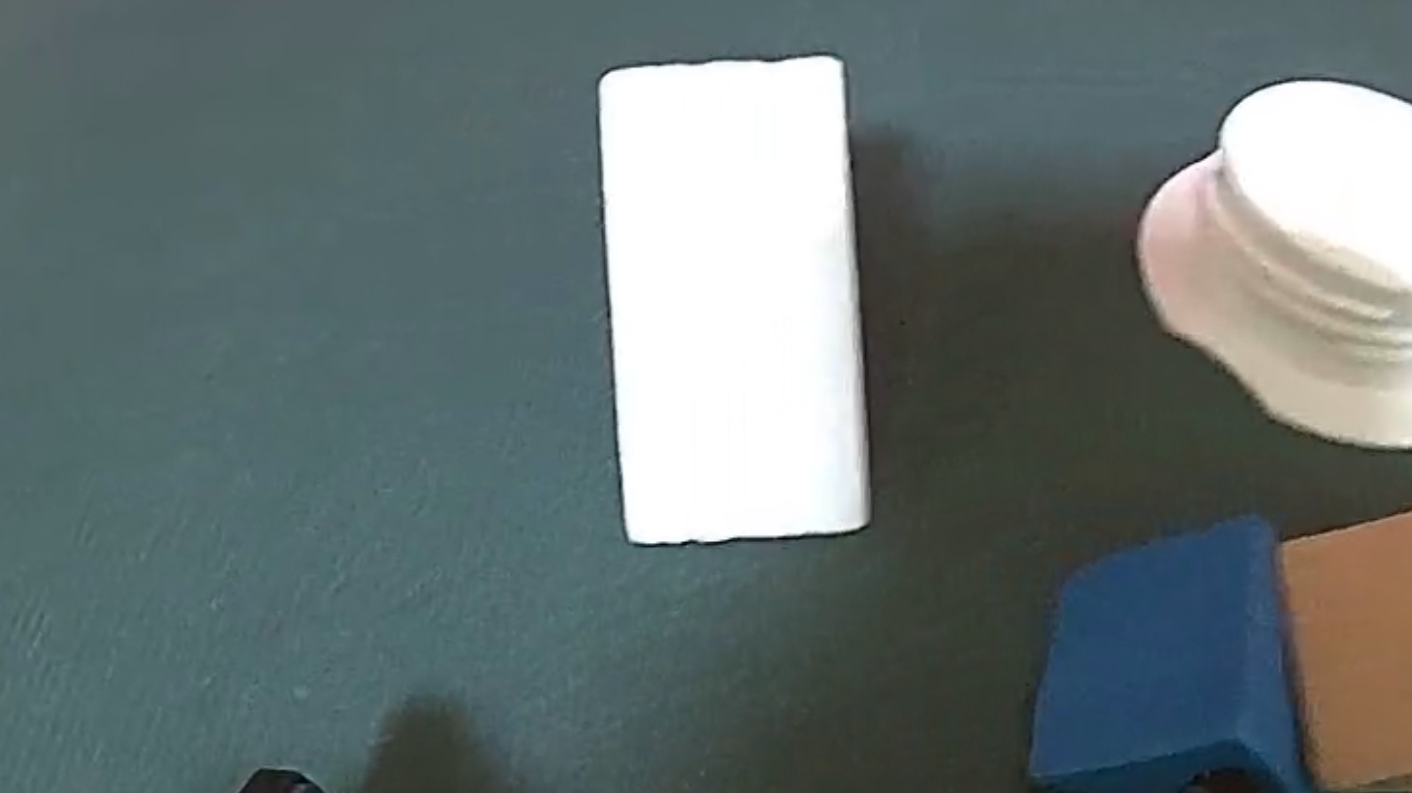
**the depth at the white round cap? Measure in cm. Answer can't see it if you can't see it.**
15.0

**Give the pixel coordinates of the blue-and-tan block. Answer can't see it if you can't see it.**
column 1304, row 664

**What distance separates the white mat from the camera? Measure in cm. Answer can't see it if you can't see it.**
can't see it

